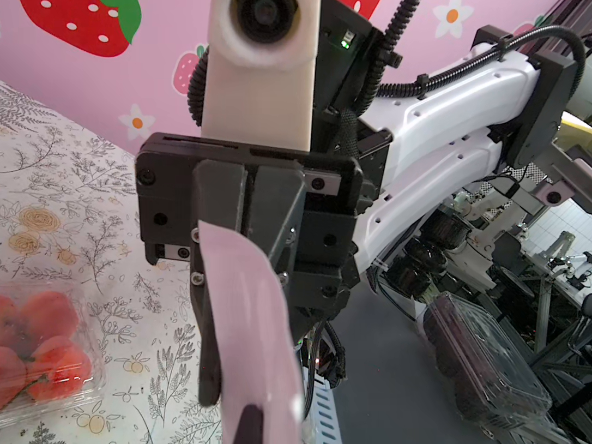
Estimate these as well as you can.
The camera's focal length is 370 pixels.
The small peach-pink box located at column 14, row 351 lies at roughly 9.3 in from the camera.
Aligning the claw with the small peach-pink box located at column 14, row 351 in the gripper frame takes 6.4 in left and 3.8 in down.
